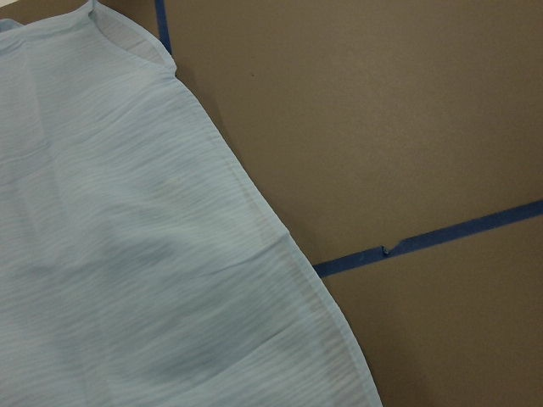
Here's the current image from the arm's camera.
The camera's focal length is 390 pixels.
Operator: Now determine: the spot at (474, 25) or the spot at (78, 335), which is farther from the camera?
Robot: I think the spot at (474, 25).
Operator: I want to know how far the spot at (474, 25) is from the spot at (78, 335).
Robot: My estimate is 39.7 centimetres.
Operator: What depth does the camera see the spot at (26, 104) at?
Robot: It's 38.9 centimetres away.
